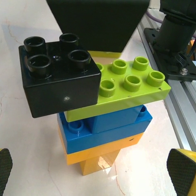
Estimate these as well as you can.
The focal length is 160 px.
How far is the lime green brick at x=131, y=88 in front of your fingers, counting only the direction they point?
1.1 cm.

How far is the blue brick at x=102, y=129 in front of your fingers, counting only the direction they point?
1.3 cm.

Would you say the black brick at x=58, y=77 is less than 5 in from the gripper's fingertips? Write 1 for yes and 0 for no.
1

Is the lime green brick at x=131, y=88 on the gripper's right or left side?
Right.

